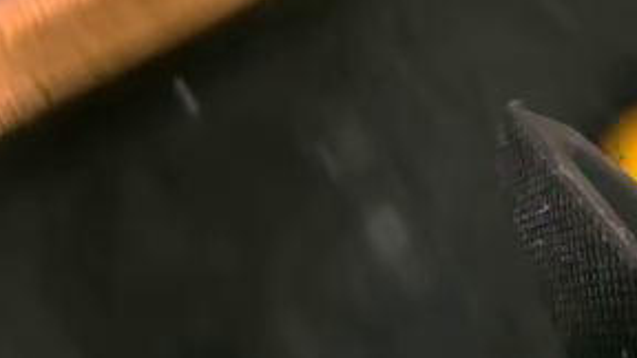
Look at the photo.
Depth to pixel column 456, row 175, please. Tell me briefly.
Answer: Roughly 28.6 cm.
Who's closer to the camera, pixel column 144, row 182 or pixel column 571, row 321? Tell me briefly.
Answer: Pixel column 571, row 321 is nearer the lens.
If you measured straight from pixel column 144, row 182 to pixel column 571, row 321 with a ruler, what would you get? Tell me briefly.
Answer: 17.6 cm
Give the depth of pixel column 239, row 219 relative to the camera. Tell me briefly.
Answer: Approximately 26.0 cm.
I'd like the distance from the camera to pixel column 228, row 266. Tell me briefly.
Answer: 25.5 cm from the camera.
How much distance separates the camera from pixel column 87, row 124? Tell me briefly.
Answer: Depth: 25.5 cm.
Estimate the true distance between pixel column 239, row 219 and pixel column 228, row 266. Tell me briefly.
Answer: ~1.7 cm
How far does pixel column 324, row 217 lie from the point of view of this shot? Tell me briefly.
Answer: That's 26.9 cm.
